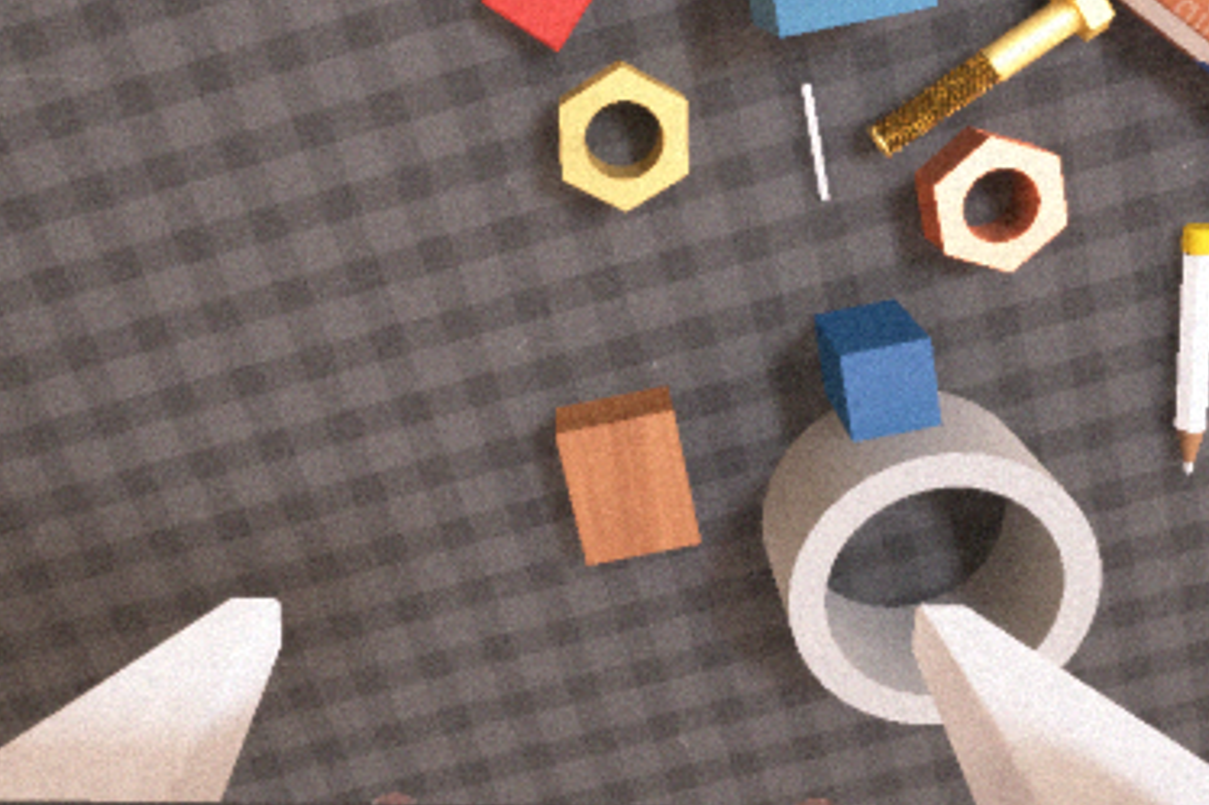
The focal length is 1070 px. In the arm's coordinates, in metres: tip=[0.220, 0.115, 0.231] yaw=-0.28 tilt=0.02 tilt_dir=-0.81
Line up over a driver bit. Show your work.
Driver bit: pixel (813, 140)
Where the gripper would land: (577, 202)
Error right in the picture ≈ 0.075 m
Error up in the picture ≈ 0.021 m
Picture right, in the arm's axes = (cos(yaw), sin(yaw)) = (cos(-0.28), sin(-0.28)) = (0.961, -0.276)
Picture up, in the arm's axes = (-sin(yaw), cos(yaw)) = (0.276, 0.961)
Move = error right · picture right + error up · picture up = 0.075 · (0.961, -0.276) + 0.021 · (0.276, 0.961) = (0.078, -0.001) m
Goal = tip + move = (0.220, 0.115) + (0.078, -0.001) = (0.298, 0.114) m
Length of the move = √(0.078² + (-0.001)²) = 0.078 m
Lined up to begin with (within 0.02 m)? 0.078 ≥ 0.02, so no
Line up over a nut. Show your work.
Nut: pixel (644, 169)
Where the gripper would land: (577, 202)
Error right in the picture ≈ 0.021 m
Error up in the picture ≈ 0.014 m
Picture right, in the arm's axes = (cos(yaw), sin(yaw)) = (cos(-0.28), sin(-0.28)) = (0.961, -0.276)
Picture up, in the arm's axes = (-sin(yaw), cos(yaw)) = (0.276, 0.961)
Move = error right · picture right + error up · picture up = 0.021 · (0.961, -0.276) + 0.014 · (0.276, 0.961) = (0.024, 0.008) m
Goal = tip + move = (0.220, 0.115) + (0.024, 0.008) = (0.244, 0.123) m
Length of the move = √(0.024² + 0.008²) = 0.025 m
Lined up to begin with (within 0.02 m)? 0.025 ≥ 0.02, so no
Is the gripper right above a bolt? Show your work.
Bolt: pixel (1000, 59)
Where the gripper would land: (577, 202)
Error right in the picture ≈ 0.128 m
Error up in the picture ≈ 0.048 m
Picture right, in the arm's axes = (cos(yaw), sin(yaw)) = (cos(-0.28), sin(-0.28)) = (0.961, -0.276)
Picture up, in the arm's axes = (-sin(yaw), cos(yaw)) = (0.276, 0.961)
Move = error right · picture right + error up · picture up = 0.128 · (0.961, -0.276) + 0.048 · (0.276, 0.961) = (0.136, 0.011) m
Goal = tip + move = (0.220, 0.115) + (0.136, 0.011) = (0.356, 0.126) m
Length of the move = √(0.136² + 0.011²) = 0.136 m
Lined up (within 0.02 m)? 0.136 ≥ 0.02, so no
